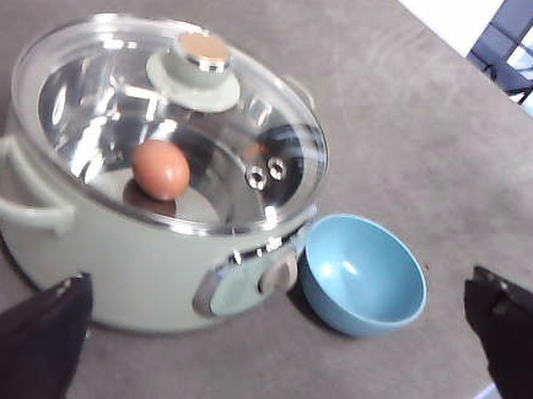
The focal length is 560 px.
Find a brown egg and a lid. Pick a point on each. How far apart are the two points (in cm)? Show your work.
Brown egg: at (162, 173), depth ≈ 44.8 cm
Lid: at (107, 82), depth ≈ 45.1 cm
Gap in the image plane ≈ 8.6 cm
Depth gap = 45.1 - 44.8 = 0.3 cm
Straight-line distance = √(gap in the image plane² + depth gap²) = √(8.6² + 0.3²) = 8.6 cm
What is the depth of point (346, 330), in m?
0.474
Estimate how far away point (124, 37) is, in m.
0.456
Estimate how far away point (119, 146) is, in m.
0.488
